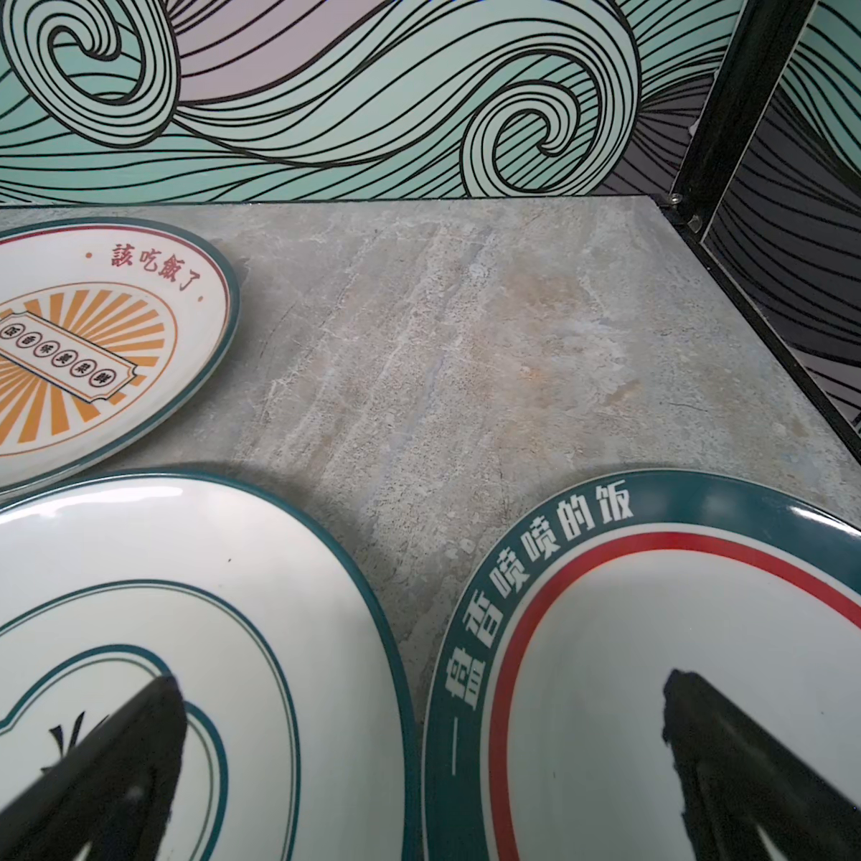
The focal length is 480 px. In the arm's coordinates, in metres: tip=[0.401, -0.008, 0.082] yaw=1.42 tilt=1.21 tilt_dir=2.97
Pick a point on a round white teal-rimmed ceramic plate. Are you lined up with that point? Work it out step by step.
Round white teal-rimmed ceramic plate: pixel (17, 354)
Going straight down, the gripper lands at: (404, 776)
Error right in the picture ≈ -0.212 m
Error up in the picture ≈ 0.173 m
Picture right, in the arm's axes = (cos(yaw), sin(yaw)) = (cos(1.42), sin(1.42)) = (0.150, 0.989)
Picture up, in the arm's axes = (-sin(yaw), cos(yaw)) = (-0.989, 0.150)
Move = error right * picture right + error up * picture up = -0.212 * (0.150, 0.989) + 0.173 * (-0.989, 0.150) = (-0.203, -0.184) m
New position = tip + move = (0.401, -0.008) + (-0.203, -0.184) = (0.198, -0.192) m
Length of the move = sqrt((-0.203)^2 + (-0.184)^2) = 0.274 m
Lined up (within 0.02 m)? 0.274 >= 0.02, so no
